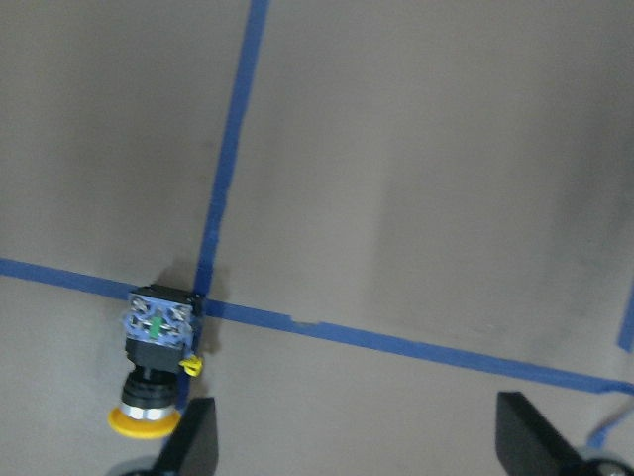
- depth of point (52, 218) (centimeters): 26.1
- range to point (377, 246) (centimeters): 25.8
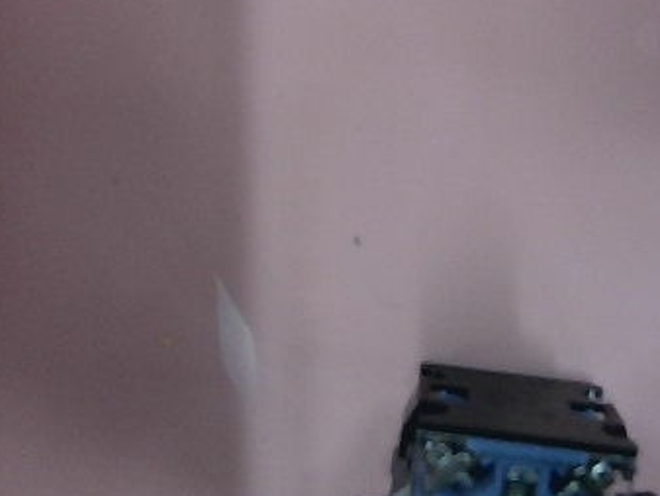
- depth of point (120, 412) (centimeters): 16.2
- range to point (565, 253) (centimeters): 15.1
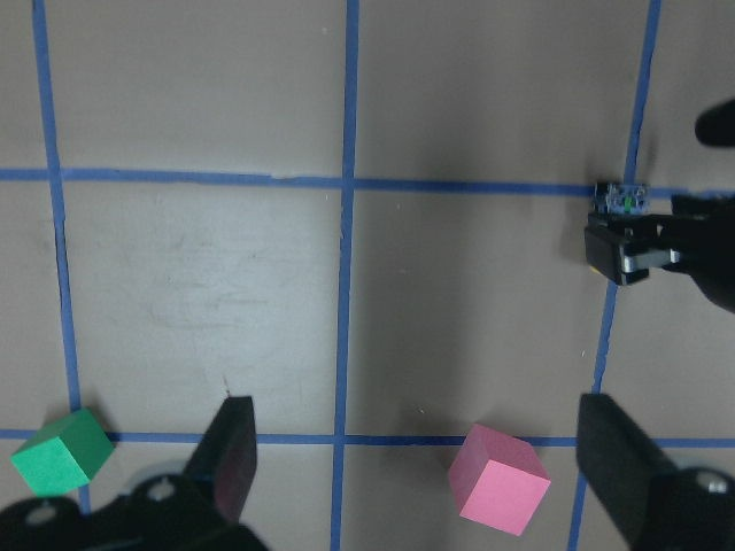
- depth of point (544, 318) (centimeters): 48.1
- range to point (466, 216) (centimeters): 45.5
